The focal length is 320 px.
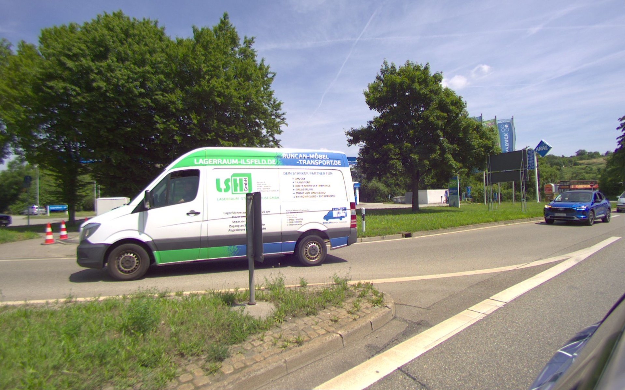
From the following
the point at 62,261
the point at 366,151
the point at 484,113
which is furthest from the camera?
the point at 484,113

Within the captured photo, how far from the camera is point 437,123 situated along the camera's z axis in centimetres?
2229

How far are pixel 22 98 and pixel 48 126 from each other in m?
1.72

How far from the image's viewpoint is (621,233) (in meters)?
11.9

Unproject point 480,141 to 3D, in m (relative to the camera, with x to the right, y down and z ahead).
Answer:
(12.46, -3.48, 23.36)

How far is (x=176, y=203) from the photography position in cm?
624

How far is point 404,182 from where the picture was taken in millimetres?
67538

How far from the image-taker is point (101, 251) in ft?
19.2

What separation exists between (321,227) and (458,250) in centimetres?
435

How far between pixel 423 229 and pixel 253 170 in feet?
29.0

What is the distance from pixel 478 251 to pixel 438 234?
3977 millimetres

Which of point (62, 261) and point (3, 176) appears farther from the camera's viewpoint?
point (3, 176)

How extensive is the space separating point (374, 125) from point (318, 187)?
17.8 m

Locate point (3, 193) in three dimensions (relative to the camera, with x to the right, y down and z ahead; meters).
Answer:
(-51.87, 0.42, 54.98)

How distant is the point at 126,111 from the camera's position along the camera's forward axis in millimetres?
17637

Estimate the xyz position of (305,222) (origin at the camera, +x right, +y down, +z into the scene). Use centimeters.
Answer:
(-6, 67, 721)

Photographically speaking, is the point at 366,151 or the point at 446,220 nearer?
the point at 446,220

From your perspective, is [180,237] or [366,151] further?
[366,151]

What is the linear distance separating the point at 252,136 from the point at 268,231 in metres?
16.0

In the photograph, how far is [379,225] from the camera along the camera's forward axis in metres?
15.1

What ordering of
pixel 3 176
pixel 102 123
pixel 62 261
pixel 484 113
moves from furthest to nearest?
1. pixel 3 176
2. pixel 484 113
3. pixel 102 123
4. pixel 62 261

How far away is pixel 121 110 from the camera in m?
15.5

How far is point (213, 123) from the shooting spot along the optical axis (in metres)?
16.4
